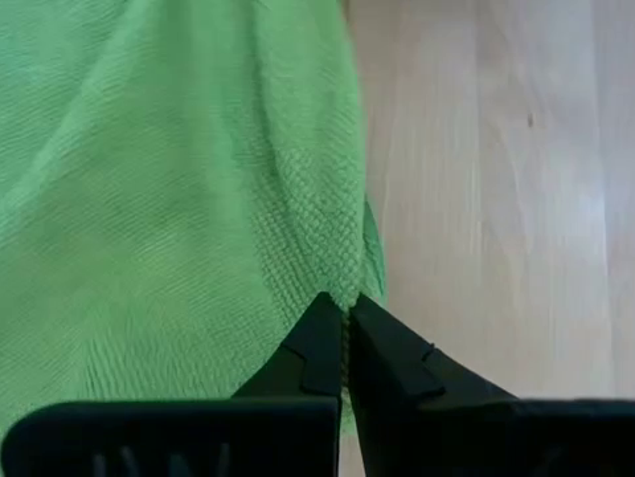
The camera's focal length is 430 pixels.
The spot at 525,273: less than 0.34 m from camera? yes
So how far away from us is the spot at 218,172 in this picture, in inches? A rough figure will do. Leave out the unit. 5
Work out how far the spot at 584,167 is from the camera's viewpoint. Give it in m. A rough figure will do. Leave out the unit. 0.16
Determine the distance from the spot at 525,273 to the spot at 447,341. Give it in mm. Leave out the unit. 38
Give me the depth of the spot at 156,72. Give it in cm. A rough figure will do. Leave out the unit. 14
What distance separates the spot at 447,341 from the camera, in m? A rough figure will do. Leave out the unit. 0.15
